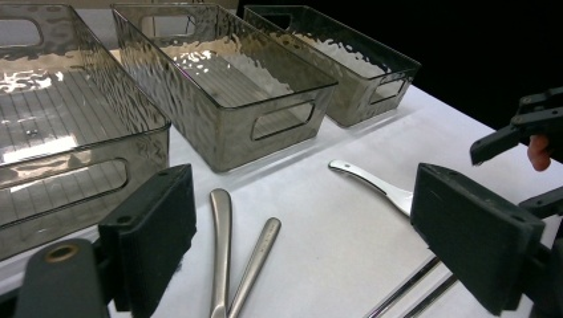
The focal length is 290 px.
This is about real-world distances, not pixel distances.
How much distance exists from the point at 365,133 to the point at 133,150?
0.987ft

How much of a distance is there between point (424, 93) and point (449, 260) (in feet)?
1.816

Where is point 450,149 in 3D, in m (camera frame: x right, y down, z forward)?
(0.249, -0.015, 0.421)

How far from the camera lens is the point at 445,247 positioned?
0.081m

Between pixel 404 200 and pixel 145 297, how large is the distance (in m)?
0.279

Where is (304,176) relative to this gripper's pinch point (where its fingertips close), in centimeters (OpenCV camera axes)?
(1.5, 1.1, 19.4)

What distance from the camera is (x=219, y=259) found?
8.44 inches

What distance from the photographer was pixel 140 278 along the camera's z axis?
6.4 centimetres

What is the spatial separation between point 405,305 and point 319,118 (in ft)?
0.678

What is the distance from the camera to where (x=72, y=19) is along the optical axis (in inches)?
13.05

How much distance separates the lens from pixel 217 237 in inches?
8.94

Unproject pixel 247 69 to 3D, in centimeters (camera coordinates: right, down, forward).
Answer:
(-5.1, -13.6, 43.5)

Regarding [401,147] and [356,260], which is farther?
[401,147]

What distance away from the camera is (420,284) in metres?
0.240

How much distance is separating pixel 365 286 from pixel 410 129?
0.288 meters

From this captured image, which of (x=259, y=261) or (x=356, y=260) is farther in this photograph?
(x=356, y=260)

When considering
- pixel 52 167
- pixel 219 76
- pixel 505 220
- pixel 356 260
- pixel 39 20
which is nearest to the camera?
pixel 505 220

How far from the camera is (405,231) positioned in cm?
28.1

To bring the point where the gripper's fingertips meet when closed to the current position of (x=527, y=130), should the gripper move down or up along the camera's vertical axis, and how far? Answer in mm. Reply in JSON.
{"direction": "up", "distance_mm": 32}

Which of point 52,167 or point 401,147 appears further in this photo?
point 401,147

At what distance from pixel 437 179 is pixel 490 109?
2.310ft

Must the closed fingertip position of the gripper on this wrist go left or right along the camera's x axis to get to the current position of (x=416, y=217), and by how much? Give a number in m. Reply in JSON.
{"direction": "right", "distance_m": 0.034}

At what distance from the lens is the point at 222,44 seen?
1.522ft

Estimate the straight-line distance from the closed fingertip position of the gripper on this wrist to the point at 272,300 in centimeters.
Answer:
13.1

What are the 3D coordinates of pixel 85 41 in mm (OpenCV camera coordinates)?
(-220, -132, 320)

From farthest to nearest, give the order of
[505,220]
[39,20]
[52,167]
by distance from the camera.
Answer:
[39,20] > [52,167] > [505,220]

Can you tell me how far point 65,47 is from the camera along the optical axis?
348mm
